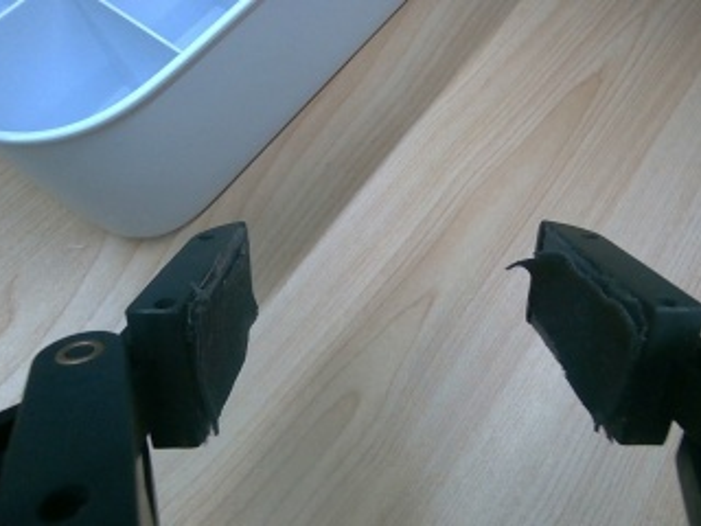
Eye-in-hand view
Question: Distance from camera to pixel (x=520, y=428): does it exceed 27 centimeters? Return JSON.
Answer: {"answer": false}

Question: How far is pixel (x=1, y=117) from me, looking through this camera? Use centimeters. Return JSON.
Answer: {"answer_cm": 17.4}

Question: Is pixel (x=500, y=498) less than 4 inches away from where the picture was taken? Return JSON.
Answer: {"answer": false}

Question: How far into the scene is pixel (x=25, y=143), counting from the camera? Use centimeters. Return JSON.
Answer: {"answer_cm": 11.5}

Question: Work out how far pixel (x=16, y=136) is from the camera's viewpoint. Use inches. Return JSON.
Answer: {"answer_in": 4.5}

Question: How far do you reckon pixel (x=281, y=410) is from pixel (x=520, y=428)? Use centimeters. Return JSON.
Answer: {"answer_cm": 8.7}

